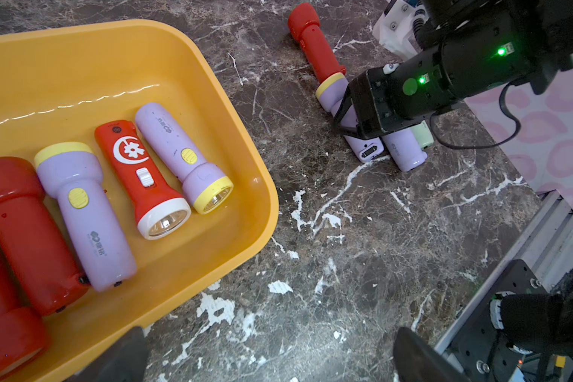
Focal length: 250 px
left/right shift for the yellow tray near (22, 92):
left by 23.3 centimeters
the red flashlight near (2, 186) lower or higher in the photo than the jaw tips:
higher
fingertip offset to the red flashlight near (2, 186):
left by 20.5 centimeters; up by 0.6 centimeters; forward by 11.4 centimeters
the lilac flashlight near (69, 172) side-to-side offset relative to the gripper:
left by 16.6 centimeters
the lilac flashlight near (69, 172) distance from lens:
21.2 centimeters
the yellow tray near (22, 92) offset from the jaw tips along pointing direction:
19.2 centimeters
